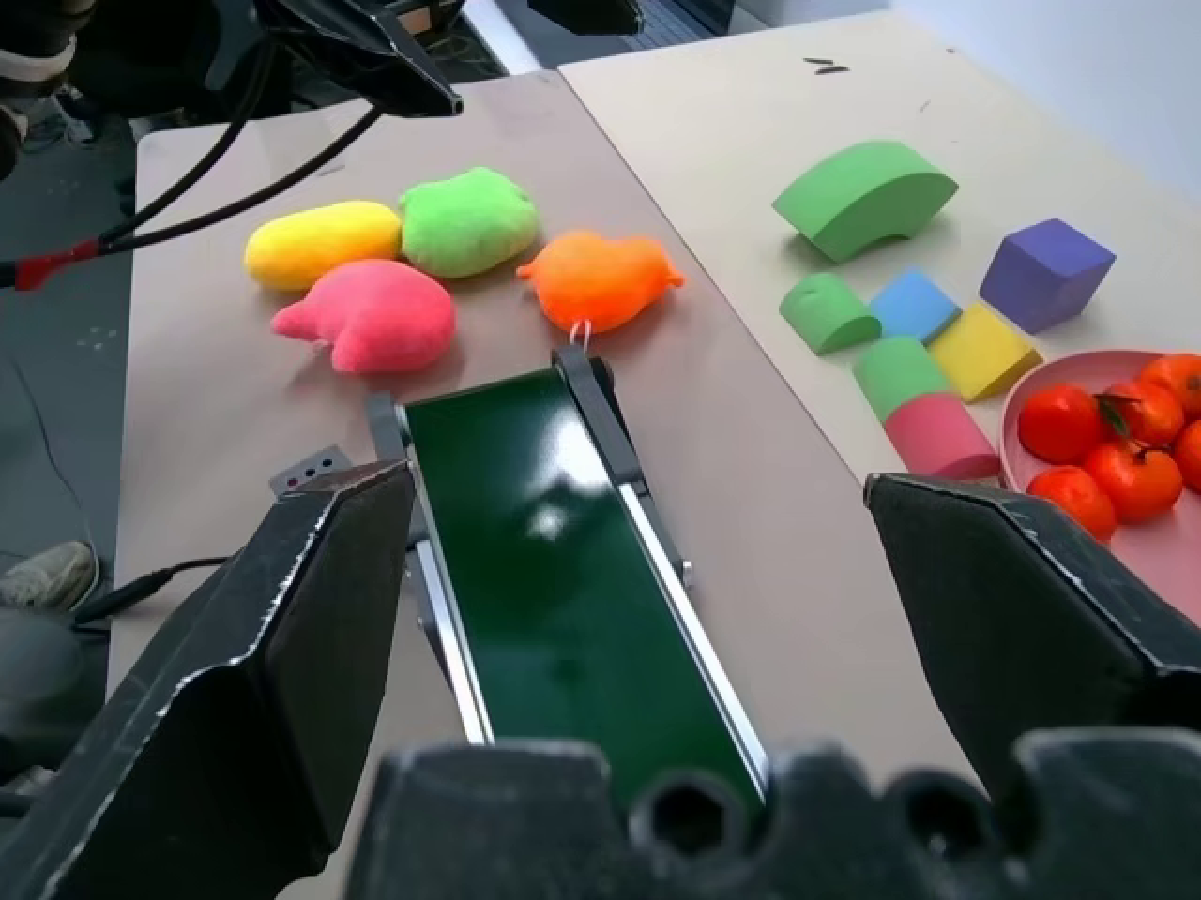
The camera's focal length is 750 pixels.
Which side edge of the image does the toy manage to be nearer to than the orange plush, right or left?
Answer:
left
Packing a shelf left to right in the order shown in the photo, does the orange plush go in before or after the toy?
Answer:
after
